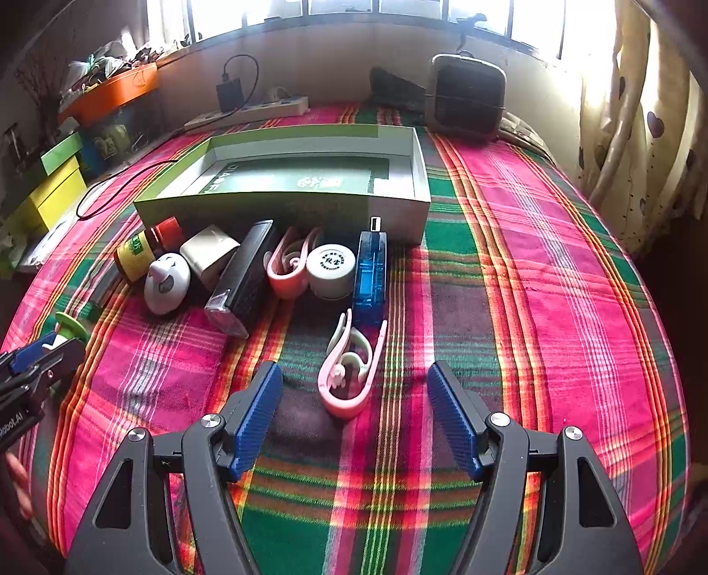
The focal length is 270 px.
A tight bounding box around the black speaker must grow to also include the red-capped jar. Which side edge has to be pushed outward, the left or right one?
a: right
b: left
Answer:
b
Imagine a barrier running down the right edge of the frame. Which would be nearer to it sideways, the black speaker or the red-capped jar?
a: the red-capped jar
b: the black speaker
Answer:
b
If the white round toy were shoved to the right across the picture, would it head toward the edge or the middle?
a: the middle
b: the edge
Answer:
a
Pulling the black bar toward the side edge of the photo it's farthest from: right or left?
a: right
b: left
Answer:
a
Does the black speaker fall short of being as far from the camera as the black bar?
a: no
b: yes
Answer:
a
Moving leftward in the image from the pink clip, is the gripper heading toward or away from the white round toy?
a: toward
b: away from
Answer:
a
